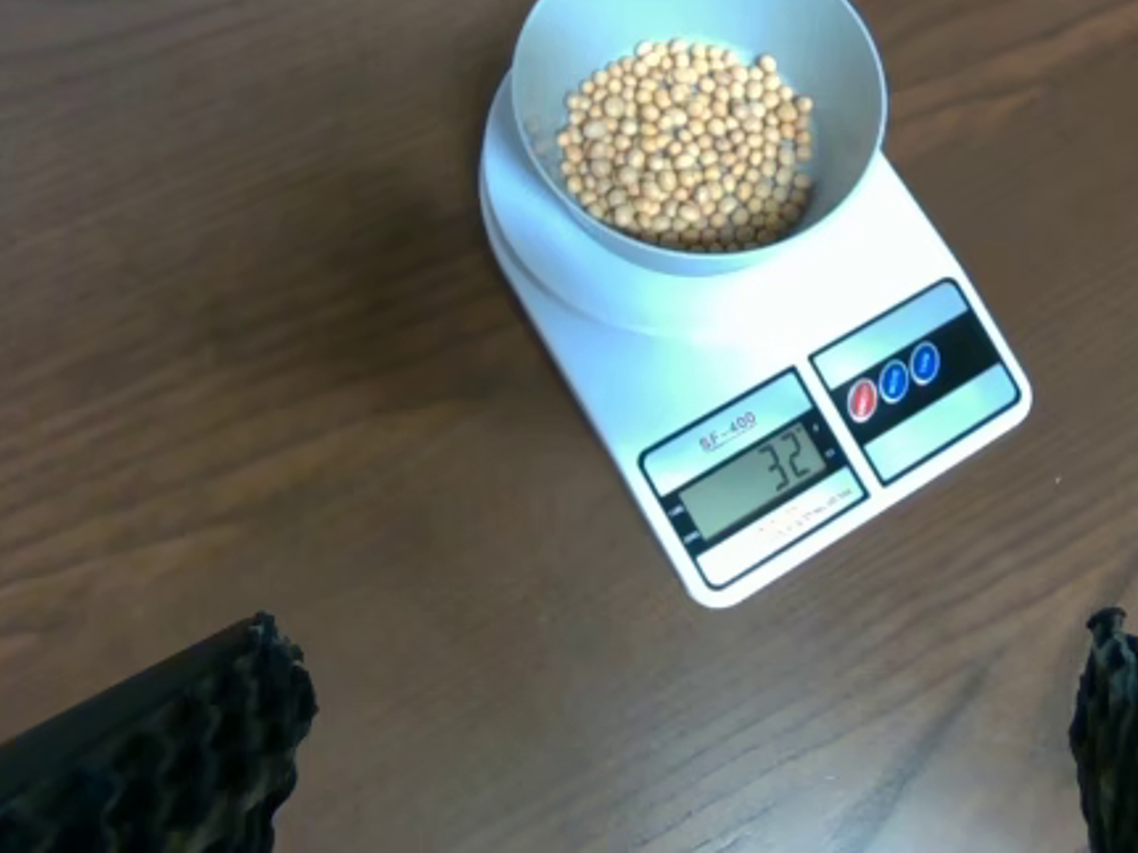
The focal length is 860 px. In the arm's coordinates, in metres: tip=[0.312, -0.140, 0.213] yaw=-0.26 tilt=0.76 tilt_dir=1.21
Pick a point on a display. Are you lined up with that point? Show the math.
Display: pixel (753, 463)
Where the gripper would land if it went straight down: (637, 656)
Offset right in the picture ≈ 0.039 m
Offset up in the picture ≈ 0.066 m
Picture right, in the arm's axes = (cos(yaw), sin(yaw)) = (cos(-0.26), sin(-0.26)) = (0.966, -0.257)
Picture up, in the arm's axes = (-sin(yaw), cos(yaw)) = (0.257, 0.966)
Move = offset right · picture right + offset up · picture up = 0.039 · (0.966, -0.257) + 0.066 · (0.257, 0.966) = (0.055, 0.054) m
Goal = tip + move = (0.312, -0.140) + (0.055, 0.054) = (0.367, -0.086) m
Length of the move = √(0.055² + 0.054²) = 0.077 m
Lined up (within 0.02 m)? 0.077 ≥ 0.02, so no
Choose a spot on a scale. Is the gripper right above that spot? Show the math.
Scale: pixel (745, 299)
Where the gripper would land if it went straight down: (637, 656)
Offset right in the picture ≈ 0.035 m
Offset up in the picture ≈ 0.124 m
Picture right, in the arm's axes = (cos(yaw), sin(yaw)) = (cos(-0.26), sin(-0.26)) = (0.966, -0.257)
Picture up, in the arm's axes = (-sin(yaw), cos(yaw)) = (0.257, 0.966)
Move = offset right · picture right + offset up · picture up = 0.035 · (0.966, -0.257) + 0.124 · (0.257, 0.966) = (0.066, 0.111) m
Goal = tip + move = (0.312, -0.140) + (0.066, 0.111) = (0.378, -0.029) m
Length of the move = √(0.066² + 0.111²) = 0.129 m
Lined up (within 0.02 m)? 0.129 ≥ 0.02, so no
